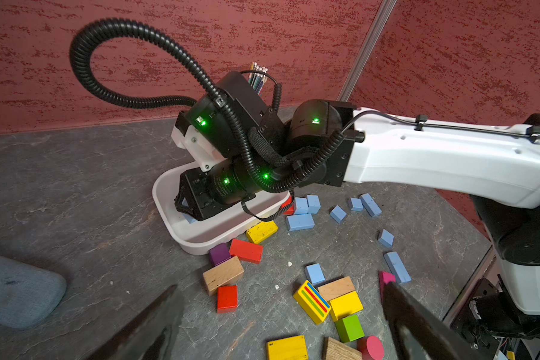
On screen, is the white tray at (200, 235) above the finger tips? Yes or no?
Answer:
Yes.
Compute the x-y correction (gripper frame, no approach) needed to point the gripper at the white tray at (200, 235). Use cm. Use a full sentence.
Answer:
To line the gripper up with the white tray at (200, 235) in its own frame, it should move 15.6 centimeters to the left and 17.6 centimeters down.
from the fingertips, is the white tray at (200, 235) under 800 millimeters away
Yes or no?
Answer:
yes
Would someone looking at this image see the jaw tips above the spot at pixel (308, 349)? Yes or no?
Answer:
Yes.
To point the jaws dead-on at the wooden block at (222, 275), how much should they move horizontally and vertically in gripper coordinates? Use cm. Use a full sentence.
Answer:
Aligning the claw with the wooden block at (222, 275) in the gripper frame takes 9.8 centimeters to the left and 19.1 centimeters down.
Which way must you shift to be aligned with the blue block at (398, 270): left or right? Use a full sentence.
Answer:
From the hand's current position, the blue block at (398, 270) is to the right.
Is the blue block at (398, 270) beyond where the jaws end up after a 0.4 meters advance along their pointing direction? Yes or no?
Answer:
no
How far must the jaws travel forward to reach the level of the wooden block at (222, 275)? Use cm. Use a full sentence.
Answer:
For the fingertips to be even with the wooden block at (222, 275), the arm must advance 16.4 centimeters.
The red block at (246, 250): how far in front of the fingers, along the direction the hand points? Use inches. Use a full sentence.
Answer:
The red block at (246, 250) lies ahead of the gripper tips, along the gripper axis, by 8.6 inches.
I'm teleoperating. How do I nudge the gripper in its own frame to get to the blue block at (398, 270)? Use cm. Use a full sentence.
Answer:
In the end effector's frame, the offset from the fingertips to the blue block at (398, 270) is 25.0 centimeters to the right, 27.7 centimeters down and 24.3 centimeters forward.
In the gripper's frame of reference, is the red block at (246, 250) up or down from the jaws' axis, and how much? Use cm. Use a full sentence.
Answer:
For the arm to point straight at the red block at (246, 250), its up/down shift in the end effector's frame is 19.5 centimeters down.
